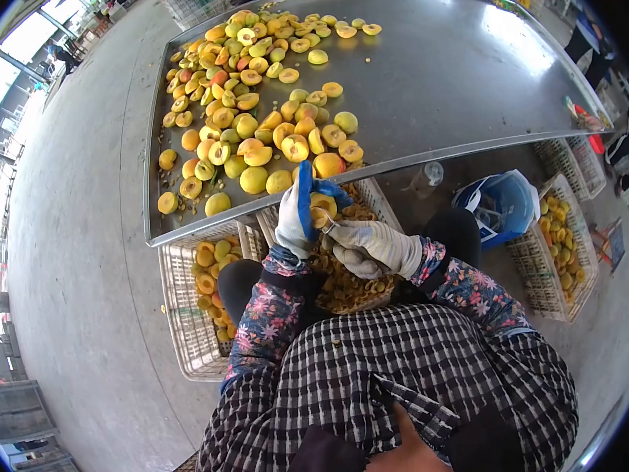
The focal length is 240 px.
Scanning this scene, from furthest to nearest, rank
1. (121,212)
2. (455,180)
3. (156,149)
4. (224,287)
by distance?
1. (121,212)
2. (455,180)
3. (156,149)
4. (224,287)

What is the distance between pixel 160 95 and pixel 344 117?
0.77m

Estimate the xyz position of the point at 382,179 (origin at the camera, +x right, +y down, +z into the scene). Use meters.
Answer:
(0.288, -0.240, 0.982)

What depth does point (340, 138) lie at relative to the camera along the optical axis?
54.9 cm

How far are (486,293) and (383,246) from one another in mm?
187

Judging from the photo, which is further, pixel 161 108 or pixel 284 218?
pixel 161 108

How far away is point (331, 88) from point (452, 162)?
77.2cm

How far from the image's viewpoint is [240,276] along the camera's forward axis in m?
0.47

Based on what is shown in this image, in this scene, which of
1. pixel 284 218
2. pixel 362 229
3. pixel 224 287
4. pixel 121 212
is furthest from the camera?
pixel 121 212

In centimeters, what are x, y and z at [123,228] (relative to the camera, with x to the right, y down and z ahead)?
(-124.8, -5.9, 123.2)

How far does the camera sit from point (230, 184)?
60.2 centimetres

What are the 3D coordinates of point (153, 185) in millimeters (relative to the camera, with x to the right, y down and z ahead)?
(-503, -161, 630)

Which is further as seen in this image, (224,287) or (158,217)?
(158,217)

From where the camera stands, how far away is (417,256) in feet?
1.09

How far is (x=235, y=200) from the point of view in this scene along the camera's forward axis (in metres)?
0.60

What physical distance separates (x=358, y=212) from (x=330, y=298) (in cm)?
31.9

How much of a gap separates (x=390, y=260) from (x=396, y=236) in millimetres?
35

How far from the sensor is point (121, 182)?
4.378ft

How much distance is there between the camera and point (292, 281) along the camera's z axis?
375 millimetres

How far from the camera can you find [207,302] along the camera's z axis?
0.92m

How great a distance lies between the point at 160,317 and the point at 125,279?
407 mm

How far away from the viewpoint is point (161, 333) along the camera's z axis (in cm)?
101.4

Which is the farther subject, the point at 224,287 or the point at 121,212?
the point at 121,212
